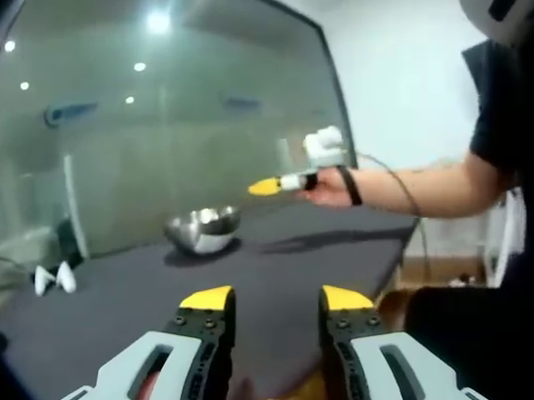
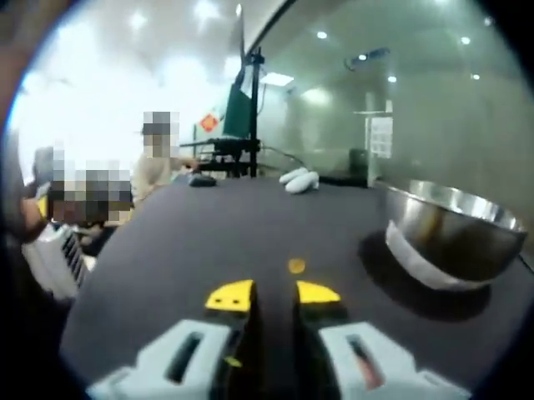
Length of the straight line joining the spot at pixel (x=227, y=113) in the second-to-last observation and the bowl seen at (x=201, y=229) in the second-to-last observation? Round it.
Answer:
Close to 68 cm.
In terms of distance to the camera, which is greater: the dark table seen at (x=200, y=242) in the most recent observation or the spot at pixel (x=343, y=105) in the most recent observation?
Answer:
The spot at pixel (x=343, y=105) in the most recent observation is the farther one.
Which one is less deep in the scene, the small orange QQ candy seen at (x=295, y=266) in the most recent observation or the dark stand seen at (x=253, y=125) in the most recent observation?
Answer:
The small orange QQ candy, by the look of it.
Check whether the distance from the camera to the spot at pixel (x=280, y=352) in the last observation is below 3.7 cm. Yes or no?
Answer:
no
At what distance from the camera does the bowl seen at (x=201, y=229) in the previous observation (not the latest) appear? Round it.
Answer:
Approximately 40 cm.
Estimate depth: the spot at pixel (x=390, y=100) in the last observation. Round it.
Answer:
Looks like 42 cm.
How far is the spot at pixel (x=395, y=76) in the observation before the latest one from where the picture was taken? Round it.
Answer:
I'd estimate 111 cm.
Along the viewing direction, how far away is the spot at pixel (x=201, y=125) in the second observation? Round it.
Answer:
About 285 cm.
